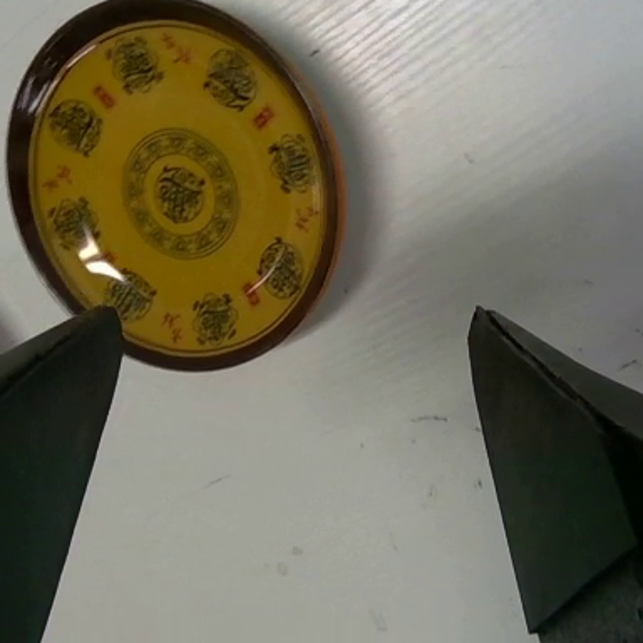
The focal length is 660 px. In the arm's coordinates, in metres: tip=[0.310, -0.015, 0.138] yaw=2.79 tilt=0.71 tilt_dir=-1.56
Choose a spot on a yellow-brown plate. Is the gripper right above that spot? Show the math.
Yellow-brown plate: at (176, 180)
Spot straight below the gripper: (396, 223)
Offset right in the picture ≈ -0.089 m
Offset up in the picture ≈ 0.015 m
Picture right, in the arm's axes = (cos(yaw), sin(yaw)) = (cos(2.79), sin(2.79)) = (-0.939, 0.344)
Picture up, in the arm's axes = (-sin(yaw), cos(yaw)) = (-0.344, -0.939)
Move = offset right × picture right + offset up × picture up = -0.089 × (-0.939, 0.344) + 0.015 × (-0.344, -0.939) = (0.078, -0.045) m
Goal = tip + move = (0.310, -0.015) + (0.078, -0.045) = (0.388, -0.060) m
Length of the move = √(0.078² + (-0.045)²) = 0.090 m
Lined up (within 0.02 m)? 0.090 ≥ 0.02, so no
